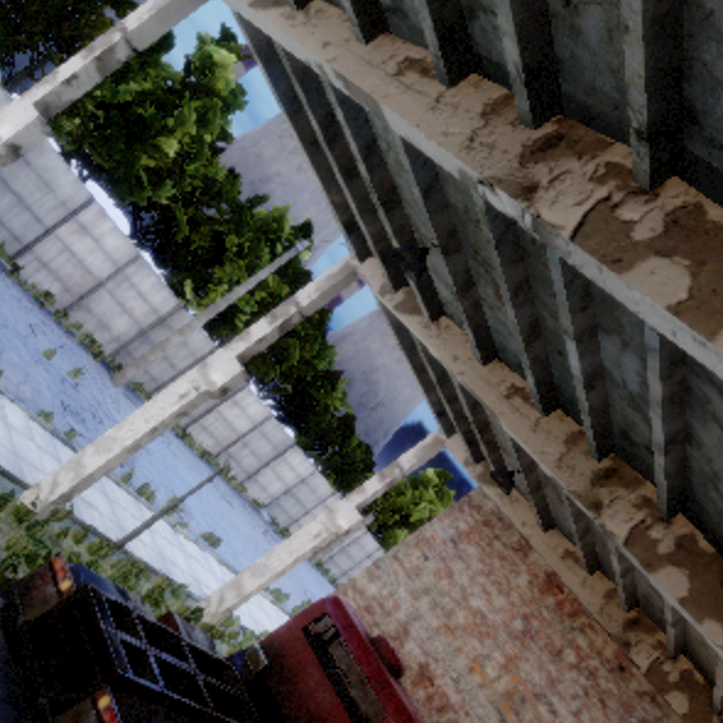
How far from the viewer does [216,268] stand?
1296 inches

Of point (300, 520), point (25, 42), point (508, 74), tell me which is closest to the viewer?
point (508, 74)

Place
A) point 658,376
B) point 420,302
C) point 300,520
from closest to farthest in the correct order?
point 658,376 → point 420,302 → point 300,520

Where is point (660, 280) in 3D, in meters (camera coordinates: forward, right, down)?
(5.31, 1.86, -0.52)

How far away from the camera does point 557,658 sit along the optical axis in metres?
17.3

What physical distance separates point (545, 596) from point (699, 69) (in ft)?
49.1

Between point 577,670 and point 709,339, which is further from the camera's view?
point 577,670

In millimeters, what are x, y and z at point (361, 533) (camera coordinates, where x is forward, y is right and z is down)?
(48889, -298, 10549)

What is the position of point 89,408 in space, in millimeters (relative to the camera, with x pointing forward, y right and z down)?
(22612, -8222, 1385)

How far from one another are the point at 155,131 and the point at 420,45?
20.9 m

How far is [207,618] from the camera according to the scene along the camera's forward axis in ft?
63.2

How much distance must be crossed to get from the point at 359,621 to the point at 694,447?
8.62 meters

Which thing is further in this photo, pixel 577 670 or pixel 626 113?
pixel 577 670

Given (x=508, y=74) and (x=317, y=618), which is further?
(x=317, y=618)

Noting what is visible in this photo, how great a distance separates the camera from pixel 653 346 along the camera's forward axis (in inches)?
290

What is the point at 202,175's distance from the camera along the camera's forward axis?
32.8m

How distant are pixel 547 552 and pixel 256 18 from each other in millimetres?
13079

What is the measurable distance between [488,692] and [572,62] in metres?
14.7

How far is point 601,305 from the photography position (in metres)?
8.34

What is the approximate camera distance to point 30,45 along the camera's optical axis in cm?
2268

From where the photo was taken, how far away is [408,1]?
23.3 feet

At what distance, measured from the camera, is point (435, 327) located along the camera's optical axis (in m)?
13.2

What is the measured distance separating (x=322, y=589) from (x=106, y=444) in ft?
104
